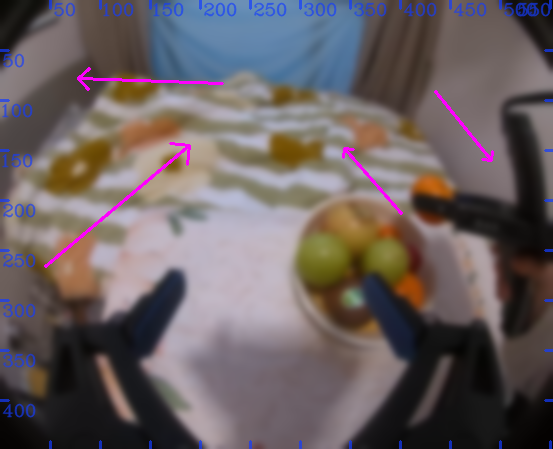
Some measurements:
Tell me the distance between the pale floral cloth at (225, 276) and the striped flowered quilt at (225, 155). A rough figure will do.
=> Looks like 46 cm.
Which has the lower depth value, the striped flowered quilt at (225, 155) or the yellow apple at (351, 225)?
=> The closer one is the yellow apple.
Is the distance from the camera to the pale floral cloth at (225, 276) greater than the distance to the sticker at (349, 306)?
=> yes
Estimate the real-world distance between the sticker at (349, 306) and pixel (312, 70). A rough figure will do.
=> Roughly 141 cm in a straight line.
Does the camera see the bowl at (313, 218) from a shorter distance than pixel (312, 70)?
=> yes
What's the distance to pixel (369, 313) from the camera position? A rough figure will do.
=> About 18 cm from the camera.
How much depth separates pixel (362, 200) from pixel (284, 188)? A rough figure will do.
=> Just about 27 cm.
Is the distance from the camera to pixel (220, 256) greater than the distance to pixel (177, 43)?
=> no
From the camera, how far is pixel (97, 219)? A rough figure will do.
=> Looks like 47 cm.
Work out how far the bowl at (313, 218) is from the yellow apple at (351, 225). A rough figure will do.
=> 6 cm
